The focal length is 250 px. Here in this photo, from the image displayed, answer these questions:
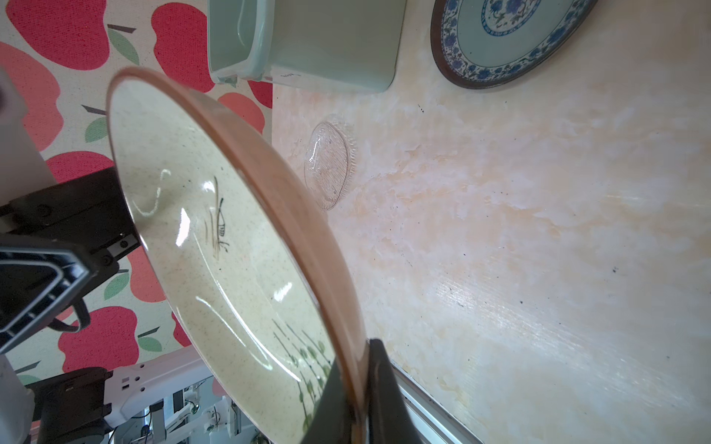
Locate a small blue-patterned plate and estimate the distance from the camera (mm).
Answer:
[511, 38], 234 mm

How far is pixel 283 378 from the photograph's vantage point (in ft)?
0.491

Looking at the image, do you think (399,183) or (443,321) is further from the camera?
(399,183)

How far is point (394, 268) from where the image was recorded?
1.217ft

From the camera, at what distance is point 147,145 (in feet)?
0.391

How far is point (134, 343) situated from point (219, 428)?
827 mm

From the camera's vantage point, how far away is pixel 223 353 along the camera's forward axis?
16.7 cm

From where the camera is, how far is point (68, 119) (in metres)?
0.505

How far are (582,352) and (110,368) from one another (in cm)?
93.6

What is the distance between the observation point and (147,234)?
0.513 feet

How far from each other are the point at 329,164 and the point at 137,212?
0.356 m

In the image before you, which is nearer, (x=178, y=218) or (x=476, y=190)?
(x=178, y=218)

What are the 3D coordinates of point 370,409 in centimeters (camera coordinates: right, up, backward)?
(0.3, -5.0, -6.7)

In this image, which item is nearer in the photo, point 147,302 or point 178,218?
point 178,218

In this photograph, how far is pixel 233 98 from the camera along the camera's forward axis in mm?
691

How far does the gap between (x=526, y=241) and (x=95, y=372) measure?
1.972ft

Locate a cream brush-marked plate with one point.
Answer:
(215,269)

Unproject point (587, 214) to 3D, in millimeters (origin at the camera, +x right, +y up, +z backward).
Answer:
(186, -3, -202)

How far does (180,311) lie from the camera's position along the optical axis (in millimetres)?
169
